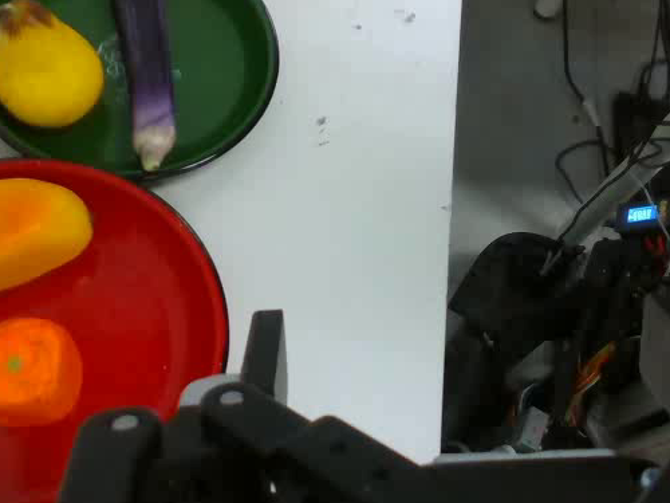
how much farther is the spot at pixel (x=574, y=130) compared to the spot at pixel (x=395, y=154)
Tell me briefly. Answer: The spot at pixel (x=574, y=130) is farther by 720 millimetres.
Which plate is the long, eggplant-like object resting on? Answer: It is resting on the green plate.
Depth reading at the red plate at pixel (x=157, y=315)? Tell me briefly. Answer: Roughly 538 millimetres.
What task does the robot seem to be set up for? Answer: It seems to be set up for picking up or moving pieces of toy or real produce on plates.
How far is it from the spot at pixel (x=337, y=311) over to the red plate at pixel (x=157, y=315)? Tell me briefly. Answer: Somewhere around 125 millimetres.
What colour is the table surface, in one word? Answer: White
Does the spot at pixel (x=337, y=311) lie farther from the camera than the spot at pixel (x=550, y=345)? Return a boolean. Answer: false
